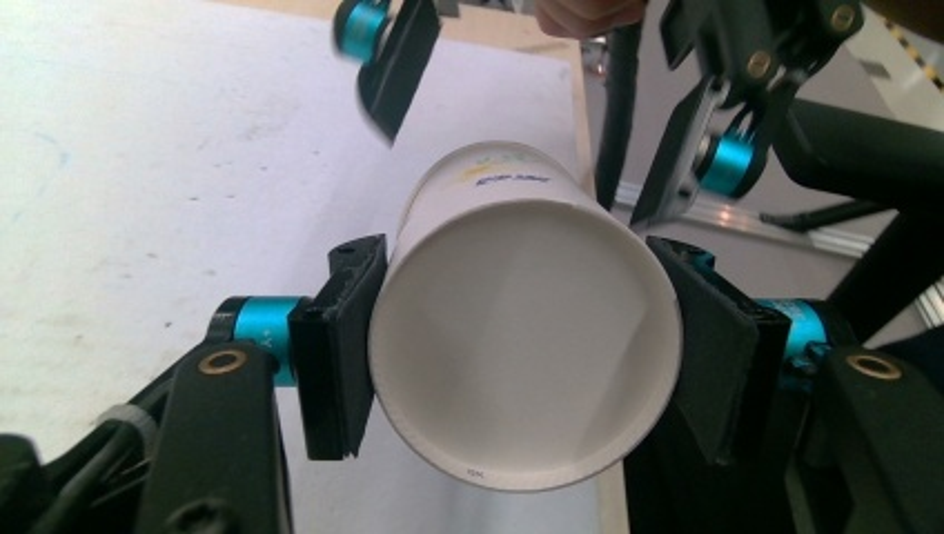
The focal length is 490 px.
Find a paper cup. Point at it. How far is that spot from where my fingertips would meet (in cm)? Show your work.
Where the fingertips would meet: pixel (513, 298), depth ≈ 11.4 cm
Paper cup: pixel (526, 328), depth ≈ 8.2 cm
Ahead = object depth - fingertip depth = 8.2 - 11.4 = -3.2 cm
Right of the fingertips ≈ 0.0 cm
Down from the fingertips ≈ 0.3 cm
Straight-line distance = √(ahead² + right² + down²) = √((-3.2)² + 0.0² + 0.3²) = 3.2 cm
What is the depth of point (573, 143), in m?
0.34
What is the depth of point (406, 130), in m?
0.33
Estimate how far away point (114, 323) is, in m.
0.22
